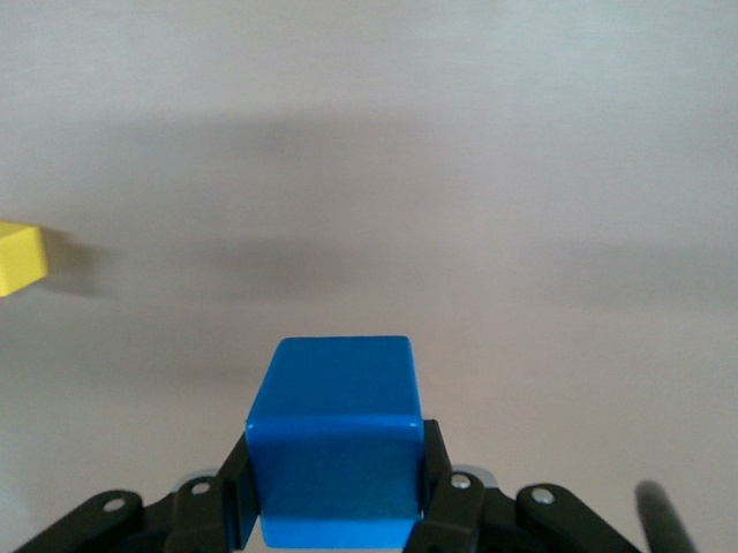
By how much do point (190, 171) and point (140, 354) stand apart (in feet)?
0.658

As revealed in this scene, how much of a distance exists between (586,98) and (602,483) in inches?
14.95

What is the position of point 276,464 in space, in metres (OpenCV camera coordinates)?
(-0.028, 0.054, 0.129)

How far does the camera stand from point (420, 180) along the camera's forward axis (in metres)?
0.353

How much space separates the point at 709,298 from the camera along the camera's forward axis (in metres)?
0.369

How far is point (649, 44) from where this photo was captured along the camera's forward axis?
0.304 metres

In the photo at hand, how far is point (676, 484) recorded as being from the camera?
0.451m

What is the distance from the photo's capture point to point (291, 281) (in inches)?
15.66

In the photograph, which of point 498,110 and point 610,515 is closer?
point 498,110

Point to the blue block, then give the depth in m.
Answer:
(334, 455), 0.127 m

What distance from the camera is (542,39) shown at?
30.8cm

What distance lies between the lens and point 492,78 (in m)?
0.320

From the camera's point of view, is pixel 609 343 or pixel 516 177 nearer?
pixel 516 177

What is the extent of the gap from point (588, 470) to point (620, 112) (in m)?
0.347

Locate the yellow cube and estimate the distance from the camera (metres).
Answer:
(21, 257), 0.387 metres

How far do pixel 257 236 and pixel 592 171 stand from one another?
10.79 inches

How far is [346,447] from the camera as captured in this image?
12.6 cm

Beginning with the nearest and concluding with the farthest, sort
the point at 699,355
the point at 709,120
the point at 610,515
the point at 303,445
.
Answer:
the point at 303,445
the point at 709,120
the point at 699,355
the point at 610,515

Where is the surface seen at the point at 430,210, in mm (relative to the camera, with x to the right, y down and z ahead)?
(48, -55, 362)
